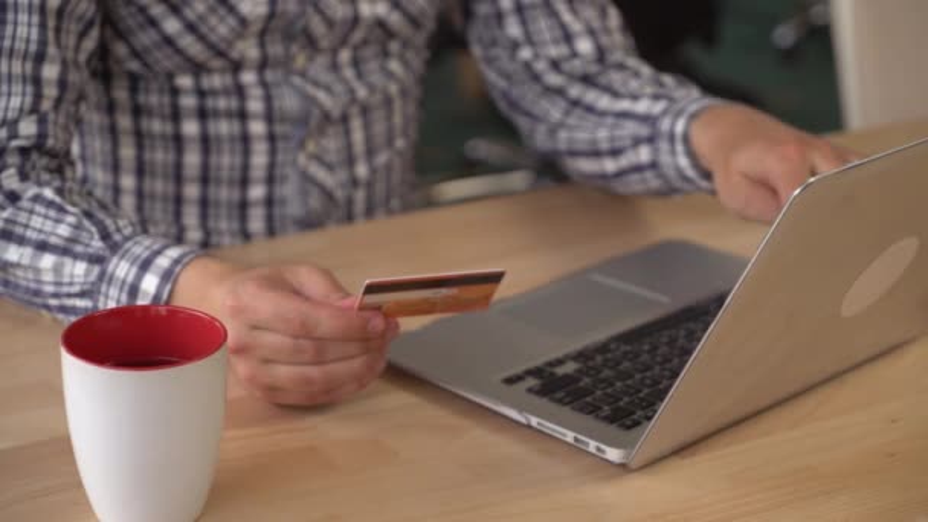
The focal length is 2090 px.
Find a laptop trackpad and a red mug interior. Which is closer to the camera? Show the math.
Laptop trackpad: pixel (585, 306), depth ≈ 156.8 cm
Red mug interior: pixel (144, 338), depth ≈ 128.8 cm
Compare the depths: 128.8 < 156.8
Closer: red mug interior
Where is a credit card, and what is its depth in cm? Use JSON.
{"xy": [431, 293], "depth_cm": 133.1}
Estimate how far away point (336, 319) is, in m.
1.369
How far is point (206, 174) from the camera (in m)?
1.846
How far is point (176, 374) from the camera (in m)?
1.209
